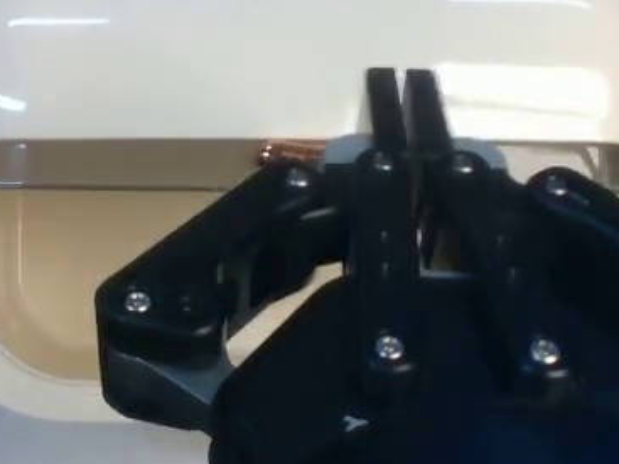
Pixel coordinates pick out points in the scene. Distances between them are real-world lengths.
(1) I'd like to know the distance between the spot at <586, 118> and the spot at <540, 9>.
Solution: About 48 millimeters, straight-line.
(2) Checking: how far is the spot at <430, 32> from my camera right now?
Solution: I'd say 408 millimeters.
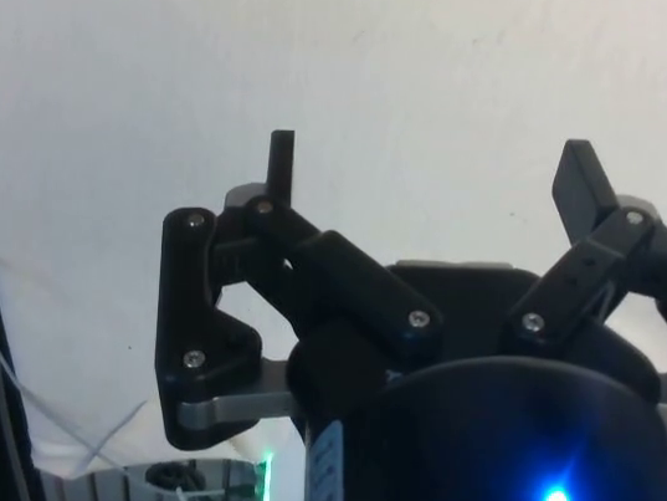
(3) I'd like to know the distance between the spot at <362, 39> and the spot at <256, 167>.
Solution: About 135 millimeters, straight-line.
(4) Checking: how far is the spot at <662, 111> from my camera right now?
Solution: I'd say 574 millimeters.
